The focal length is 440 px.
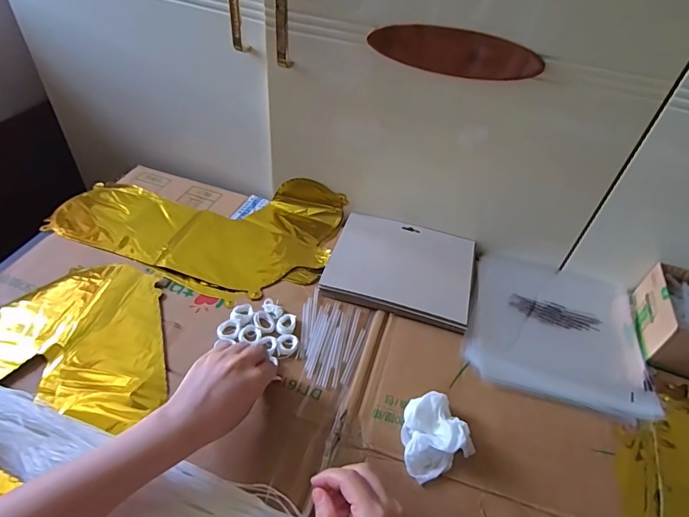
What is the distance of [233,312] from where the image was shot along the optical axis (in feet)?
1.751

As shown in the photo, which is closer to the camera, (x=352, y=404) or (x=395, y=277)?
(x=352, y=404)

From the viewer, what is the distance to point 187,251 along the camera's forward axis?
0.607 metres

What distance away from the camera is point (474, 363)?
520 millimetres

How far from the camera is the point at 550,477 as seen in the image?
1.431ft

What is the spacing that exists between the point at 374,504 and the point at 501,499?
16.3cm

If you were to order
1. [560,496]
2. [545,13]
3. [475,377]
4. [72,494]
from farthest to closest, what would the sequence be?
[545,13] > [475,377] > [560,496] > [72,494]

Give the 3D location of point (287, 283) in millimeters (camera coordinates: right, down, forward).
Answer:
(-77, 34, 590)

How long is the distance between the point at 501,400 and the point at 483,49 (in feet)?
1.306

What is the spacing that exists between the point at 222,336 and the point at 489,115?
0.638m

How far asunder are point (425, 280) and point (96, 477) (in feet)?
1.392

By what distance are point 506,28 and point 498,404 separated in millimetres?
971

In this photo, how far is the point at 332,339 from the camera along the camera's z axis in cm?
52.6

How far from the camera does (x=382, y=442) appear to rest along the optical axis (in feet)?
1.454

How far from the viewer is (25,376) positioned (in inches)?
18.19

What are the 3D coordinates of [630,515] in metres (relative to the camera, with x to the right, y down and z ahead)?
(0.275, 0.247, 0.419)

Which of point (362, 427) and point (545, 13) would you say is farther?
point (545, 13)

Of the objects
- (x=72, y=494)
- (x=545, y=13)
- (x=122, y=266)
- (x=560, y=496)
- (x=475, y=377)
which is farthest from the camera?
(x=545, y=13)

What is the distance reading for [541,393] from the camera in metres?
0.503

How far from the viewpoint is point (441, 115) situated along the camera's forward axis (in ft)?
2.815

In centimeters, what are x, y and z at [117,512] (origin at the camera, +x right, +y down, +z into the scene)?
(-18.2, 20.4, 35.0)

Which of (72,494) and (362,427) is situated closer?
(72,494)

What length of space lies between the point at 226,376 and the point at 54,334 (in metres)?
0.238
